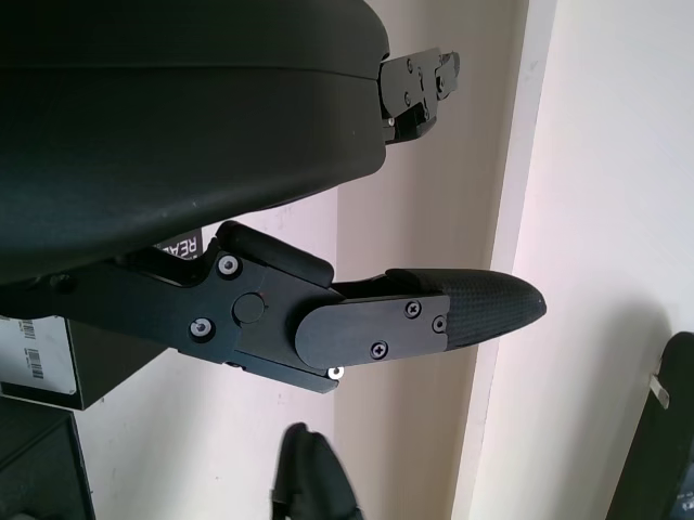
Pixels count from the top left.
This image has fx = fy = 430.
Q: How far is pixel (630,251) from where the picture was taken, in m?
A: 0.539 meters
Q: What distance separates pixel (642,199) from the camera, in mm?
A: 514 millimeters
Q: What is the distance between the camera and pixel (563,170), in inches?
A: 20.2 inches
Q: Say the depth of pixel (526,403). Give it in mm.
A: 641 millimeters
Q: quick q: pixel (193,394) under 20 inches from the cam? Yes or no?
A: yes
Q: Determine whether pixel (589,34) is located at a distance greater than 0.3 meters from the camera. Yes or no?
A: yes
